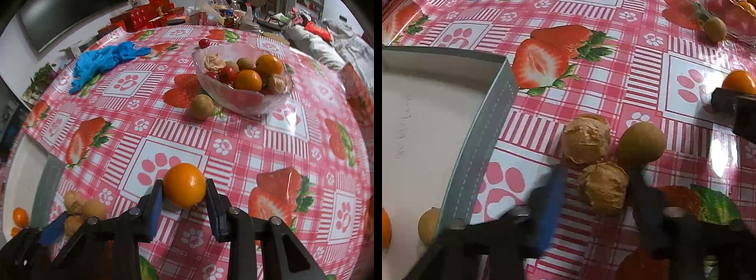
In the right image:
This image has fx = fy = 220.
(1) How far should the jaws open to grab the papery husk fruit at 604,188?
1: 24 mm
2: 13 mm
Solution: 1
